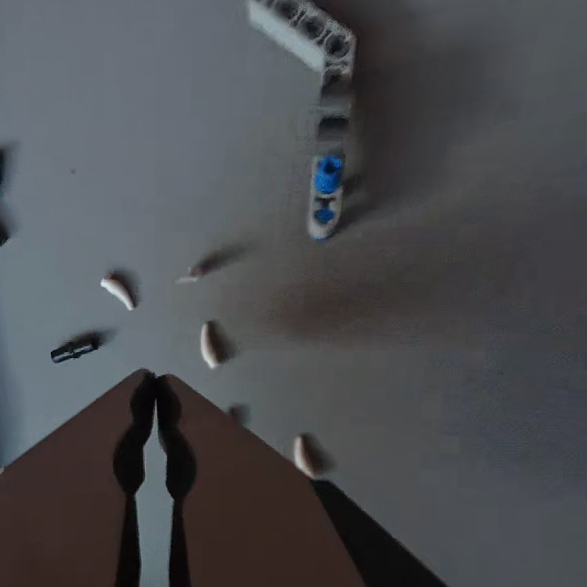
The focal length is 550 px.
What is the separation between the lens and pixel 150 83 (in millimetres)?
172

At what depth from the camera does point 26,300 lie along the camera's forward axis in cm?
17.4

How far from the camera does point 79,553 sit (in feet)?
0.226

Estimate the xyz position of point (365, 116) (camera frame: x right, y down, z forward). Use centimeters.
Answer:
(1.5, -4.3, 16.6)

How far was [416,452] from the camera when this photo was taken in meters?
0.161

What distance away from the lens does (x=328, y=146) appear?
0.482ft

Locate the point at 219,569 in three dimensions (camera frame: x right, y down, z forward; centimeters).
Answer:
(-1.0, 3.9, 7.1)

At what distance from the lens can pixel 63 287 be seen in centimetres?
17.3

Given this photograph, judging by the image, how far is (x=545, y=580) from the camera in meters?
0.156

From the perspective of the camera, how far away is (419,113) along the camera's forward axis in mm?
165

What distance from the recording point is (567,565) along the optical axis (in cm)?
15.6
